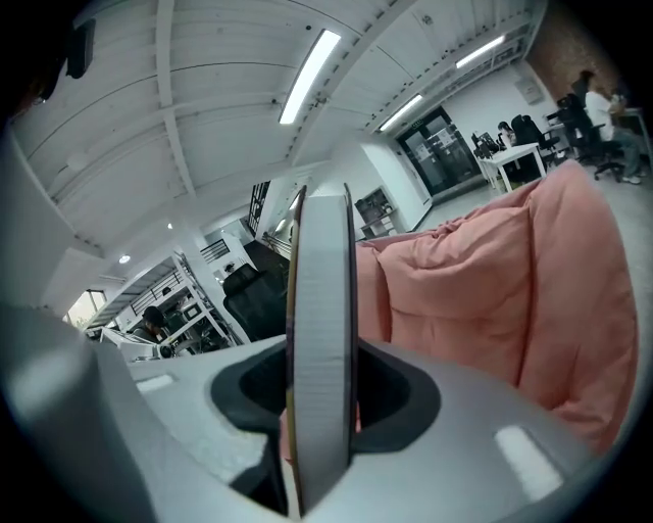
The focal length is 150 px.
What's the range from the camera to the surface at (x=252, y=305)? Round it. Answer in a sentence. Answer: In this image, the depth of the surface at (x=252, y=305) is roughly 4 feet.
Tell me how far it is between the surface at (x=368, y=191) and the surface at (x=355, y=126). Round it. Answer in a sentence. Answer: The straight-line distance between the surface at (x=368, y=191) and the surface at (x=355, y=126) is 6 feet.
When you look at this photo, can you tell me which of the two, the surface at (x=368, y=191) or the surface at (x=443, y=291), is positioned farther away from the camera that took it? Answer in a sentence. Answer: Depth comparison of the surface at (x=368, y=191) and the surface at (x=443, y=291): the farther is the surface at (x=368, y=191).
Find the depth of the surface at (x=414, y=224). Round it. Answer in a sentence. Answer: Looking through the camera, the surface at (x=414, y=224) is about 11 feet away.
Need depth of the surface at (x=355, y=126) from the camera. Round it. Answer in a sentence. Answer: The z-distance from the camera to the surface at (x=355, y=126) is 10 feet.
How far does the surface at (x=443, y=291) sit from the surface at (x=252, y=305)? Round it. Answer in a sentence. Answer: The straight-line distance between the surface at (x=252, y=305) and the surface at (x=443, y=291) is 4 feet.
